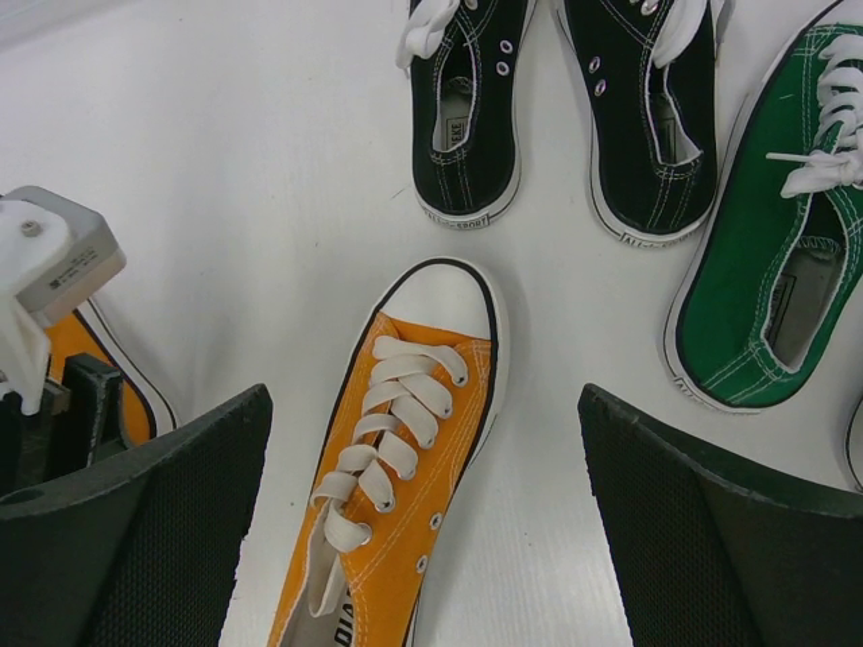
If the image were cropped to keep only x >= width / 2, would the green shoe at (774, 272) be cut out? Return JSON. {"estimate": "no"}
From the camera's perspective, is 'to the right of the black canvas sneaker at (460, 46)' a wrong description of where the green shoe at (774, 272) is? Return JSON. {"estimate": "no"}
